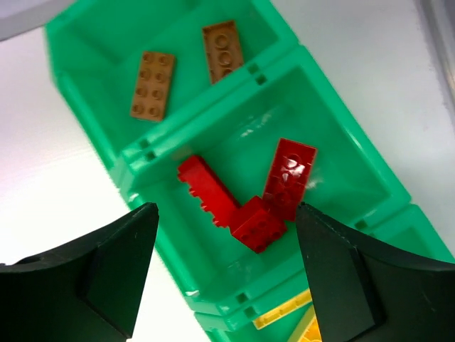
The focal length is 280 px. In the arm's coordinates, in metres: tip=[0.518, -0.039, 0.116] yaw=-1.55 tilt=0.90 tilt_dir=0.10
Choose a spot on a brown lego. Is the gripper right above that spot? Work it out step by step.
Brown lego: at (157, 64)
Where the gripper would land: (236, 199)
Offset right in the image: about -0.073 m
Offset up in the image: about 0.122 m
Image right, in the arm's axes = (cos(yaw), sin(yaw)) = (cos(-1.55), sin(-1.55)) = (0.021, -1.000)
Image up, in the arm's axes = (-sin(yaw), cos(yaw)) = (1.000, 0.021)
Move = offset right * image right + offset up * image up = -0.073 * (0.021, -1.000) + 0.122 * (1.000, 0.021) = (0.120, 0.076) m
Goal = tip + move = (0.518, -0.039) + (0.120, 0.076) = (0.638, 0.037) m
Distance to move = sqrt(0.120^2 + 0.076^2) = 0.142 m
Lined up (within 0.02 m)? 0.142 >= 0.02, so no
